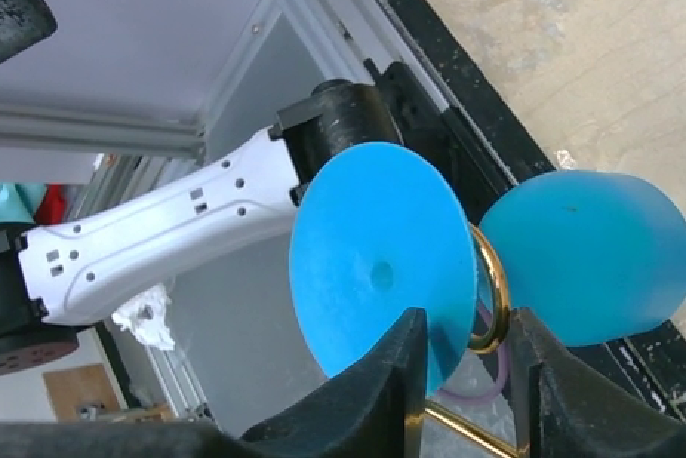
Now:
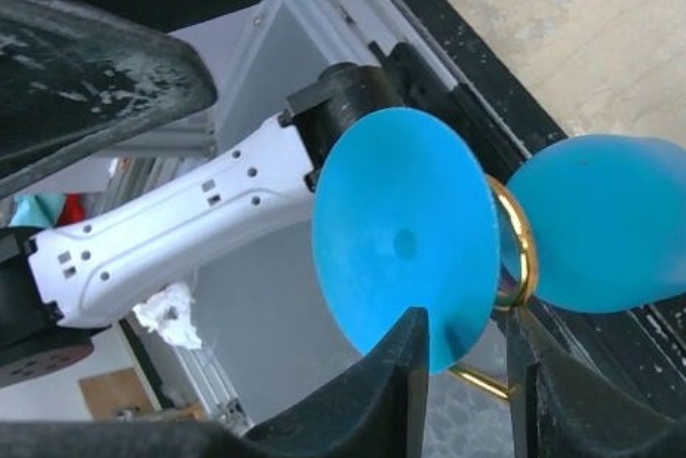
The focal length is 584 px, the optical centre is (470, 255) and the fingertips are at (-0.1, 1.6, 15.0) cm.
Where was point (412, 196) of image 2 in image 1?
[395, 223]
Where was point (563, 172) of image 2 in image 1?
[544, 206]
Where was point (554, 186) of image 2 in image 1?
[535, 219]
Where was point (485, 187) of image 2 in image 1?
[463, 224]
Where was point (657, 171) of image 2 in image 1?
[632, 211]
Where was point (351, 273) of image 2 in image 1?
[330, 294]
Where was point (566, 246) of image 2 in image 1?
[543, 279]
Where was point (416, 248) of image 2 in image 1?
[393, 279]
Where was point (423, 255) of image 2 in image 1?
[400, 286]
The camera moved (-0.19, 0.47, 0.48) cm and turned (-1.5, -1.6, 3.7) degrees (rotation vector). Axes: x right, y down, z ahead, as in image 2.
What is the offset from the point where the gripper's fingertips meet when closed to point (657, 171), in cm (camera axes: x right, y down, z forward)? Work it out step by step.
Same point in image 1: (632, 211)
Lens distortion: small
Corrected for the turn = (632, 211) rotated by (1.5, 1.6, -3.7) degrees = (646, 184)
Shift in y = 184 - 171 = 13 px
Pixels from centre = 184 - 255 = -71 px
Depth = (focal length * move down - pixels from centre * move ahead) / shift = (584 * 0.47 - (-71) * 0.48) / 13 = (274.48 - (-34.08)) / 13 = 308.56 / 13 = 23.7 cm
Right of the camera = (x - centre x) * depth / focal length = (657 - 470) * 23.7 / 584 = 7.6 cm
Down from the camera = (y - centre y) * depth / focal length = (171 - 255) * 23.7 / 584 = -3.4 cm
Offset = (right, down, depth) - fingertips = (7.6, -3.4, 23.7) - (-0.1, 1.6, 15.0) = (7.7, -5.0, 8.7) cm
Between the fingers? no
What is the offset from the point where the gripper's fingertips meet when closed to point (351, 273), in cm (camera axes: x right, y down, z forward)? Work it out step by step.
Same point in image 1: (330, 294)
Lens distortion: small
Corrected for the turn = (330, 294) rotated by (1.5, 1.6, -3.7) degrees = (350, 287)
Shift in y = 287 - 273 = 14 px
Pixels from centre = 287 - 255 = 32 px
Depth = (focal length * move down - pixels from centre * move ahead) / shift = (584 * 0.47 - 32 * 0.48) / 14 = (274.48 - 15.36) / 14 = 259.12 / 14 = 18.5 cm
Right of the camera = (x - centre x) * depth / focal length = (351 - 470) * 18.5 / 584 = -3.8 cm
Down from the camera = (y - centre y) * depth / focal length = (273 - 255) * 18.5 / 584 = 0.6 cm
Offset = (right, down, depth) - fingertips = (-3.8, 0.6, 18.5) - (-0.1, 1.6, 15.0) = (-3.7, -1.0, 3.5) cm
Between the fingers? no
